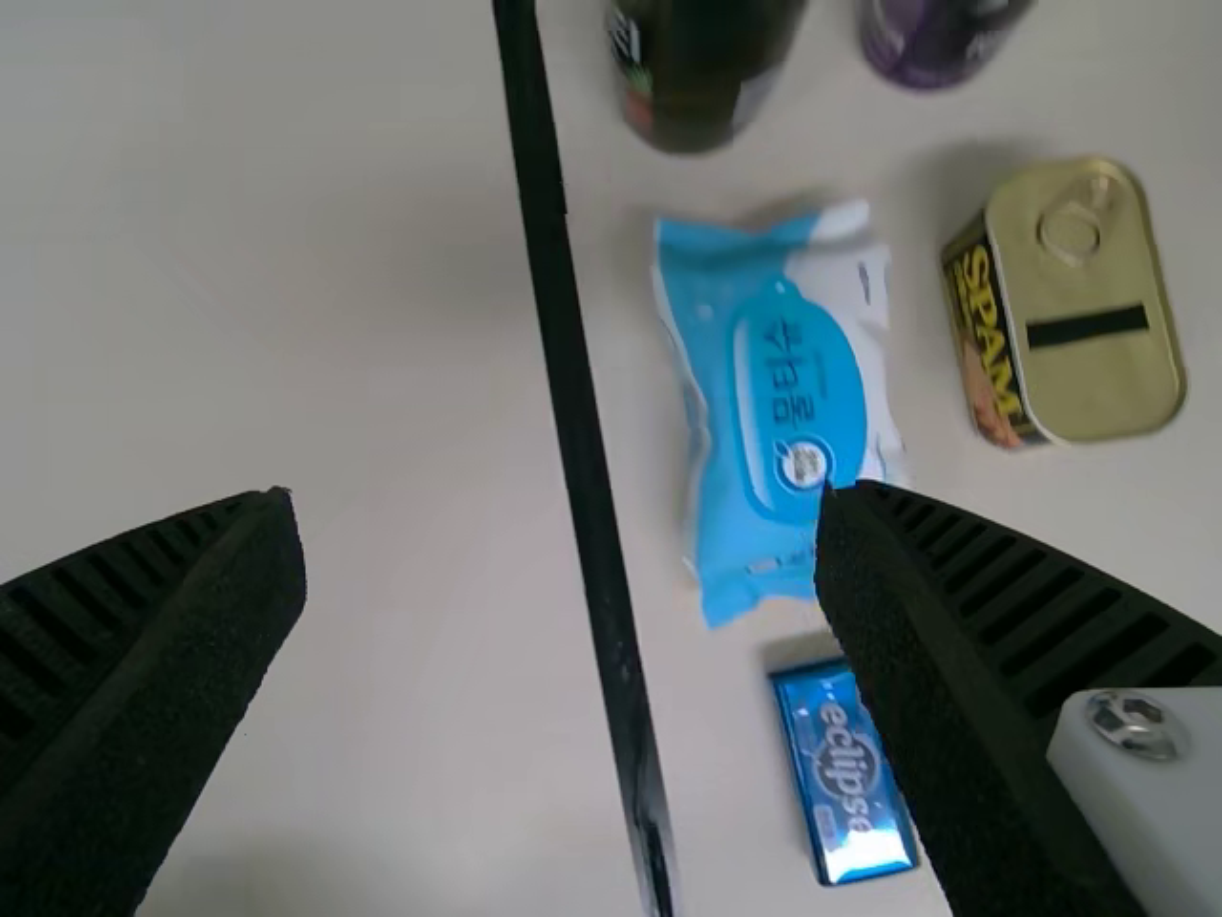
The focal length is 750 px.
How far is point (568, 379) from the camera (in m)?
0.318
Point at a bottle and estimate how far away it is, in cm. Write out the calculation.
Pixel: (697, 62)
Endpoints: (619, 76), (776, 76)
Span in the image = 776 - 619 = 157 px
Actual span ≈ 5.7 cm
Depth = focal length × actual span / span in the image = 750 × 5.7 / 157 = 27.2 cm
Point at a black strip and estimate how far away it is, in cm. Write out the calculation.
Pixel: (1121, 319)
Endpoints: (1028, 336), (1147, 316)
Span in the image = √((1147 - 1028)² + (336 - 316)²) = 121 px
Actual span ≈ 4.6 cm
Depth = focal length × actual span / span in the image = 750 × 4.6 / 121 = 28.5 cm
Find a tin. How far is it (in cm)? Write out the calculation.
Pixel: (1066, 344)
Endpoints: (1032, 169), (1086, 442)
Span in the image = √((1086 - 1032)² + (442 - 169)²) = 278 px
Actual span ≈ 10.3 cm
Depth = focal length × actual span / span in the image = 750 × 10.3 / 278 = 27.8 cm
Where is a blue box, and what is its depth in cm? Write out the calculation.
Pixel: (854, 810)
Endpoints: (819, 663), (871, 878)
Span in the image = √((871 - 819)² + (878 - 663)²) = 221 px
Actual span ≈ 8.2 cm
Depth = focal length × actual span / span in the image = 750 × 8.2 / 221 = 27.8 cm
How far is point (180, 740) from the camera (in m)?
0.081
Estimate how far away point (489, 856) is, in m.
0.307
